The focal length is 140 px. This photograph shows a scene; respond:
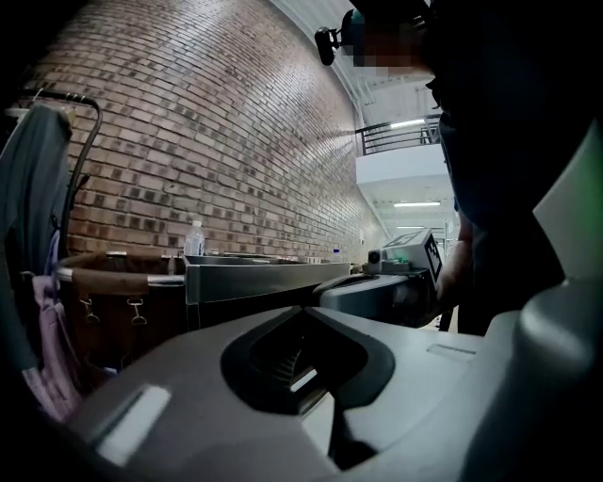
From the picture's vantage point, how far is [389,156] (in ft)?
7.131

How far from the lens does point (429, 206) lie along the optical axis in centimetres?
294.5

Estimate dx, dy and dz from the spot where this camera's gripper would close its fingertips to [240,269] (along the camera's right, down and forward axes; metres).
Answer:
(-0.147, 0.017, 0.198)

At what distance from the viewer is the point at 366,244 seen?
10.473 feet

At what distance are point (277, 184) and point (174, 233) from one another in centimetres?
74.0

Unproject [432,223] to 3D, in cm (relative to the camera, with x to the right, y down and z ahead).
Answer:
(406.0, -48.1, 346.4)

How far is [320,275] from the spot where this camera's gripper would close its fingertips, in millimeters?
462

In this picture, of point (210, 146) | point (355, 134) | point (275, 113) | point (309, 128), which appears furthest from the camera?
point (355, 134)

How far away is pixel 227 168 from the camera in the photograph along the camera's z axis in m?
0.705

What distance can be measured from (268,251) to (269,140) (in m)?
0.827

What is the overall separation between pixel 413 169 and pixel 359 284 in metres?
2.858

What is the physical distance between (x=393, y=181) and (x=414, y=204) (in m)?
1.372

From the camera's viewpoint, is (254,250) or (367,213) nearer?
(254,250)

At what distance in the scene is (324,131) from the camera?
1.588 m

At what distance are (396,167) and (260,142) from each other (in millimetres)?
2409

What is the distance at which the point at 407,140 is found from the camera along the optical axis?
7.013ft

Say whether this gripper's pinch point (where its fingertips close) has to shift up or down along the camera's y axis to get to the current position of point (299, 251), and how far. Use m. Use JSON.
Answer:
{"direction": "down", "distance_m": 0.058}

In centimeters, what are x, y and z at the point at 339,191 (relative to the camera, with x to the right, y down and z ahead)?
(54.2, -67.6, 192.4)

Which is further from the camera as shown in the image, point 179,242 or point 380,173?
point 380,173

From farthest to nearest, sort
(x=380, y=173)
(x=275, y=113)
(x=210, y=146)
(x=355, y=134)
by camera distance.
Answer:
(x=355, y=134), (x=380, y=173), (x=275, y=113), (x=210, y=146)

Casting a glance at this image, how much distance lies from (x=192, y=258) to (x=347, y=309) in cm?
48.7

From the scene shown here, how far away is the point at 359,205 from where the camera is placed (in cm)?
272.3

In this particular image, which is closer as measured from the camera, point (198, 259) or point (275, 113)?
point (198, 259)

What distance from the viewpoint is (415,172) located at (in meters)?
1.901

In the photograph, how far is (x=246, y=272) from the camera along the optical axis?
32.0 centimetres

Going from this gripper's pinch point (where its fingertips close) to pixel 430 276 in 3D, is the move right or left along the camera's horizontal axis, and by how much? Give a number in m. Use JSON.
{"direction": "right", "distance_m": 0.146}

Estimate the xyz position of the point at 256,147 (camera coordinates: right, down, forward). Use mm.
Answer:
(-303, -624, 845)
